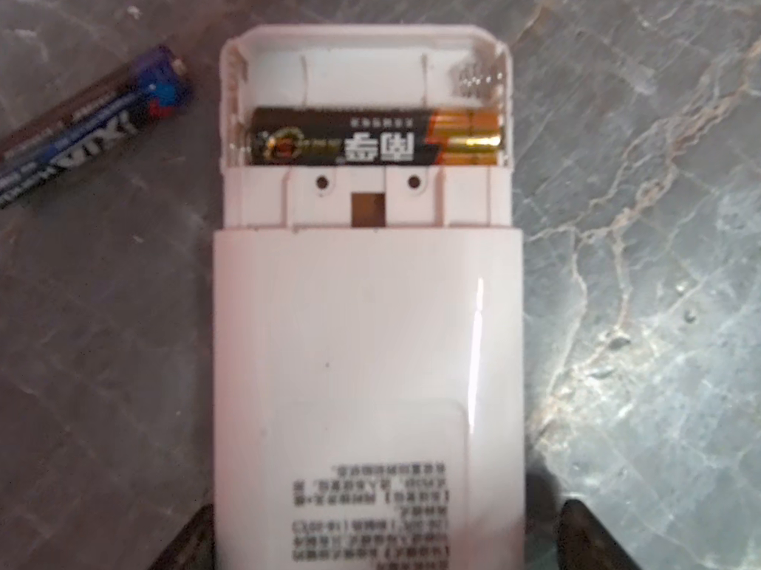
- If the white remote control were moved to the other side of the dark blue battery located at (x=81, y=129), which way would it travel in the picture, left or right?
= left
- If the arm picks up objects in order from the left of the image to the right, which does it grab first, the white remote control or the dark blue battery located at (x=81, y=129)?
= the dark blue battery
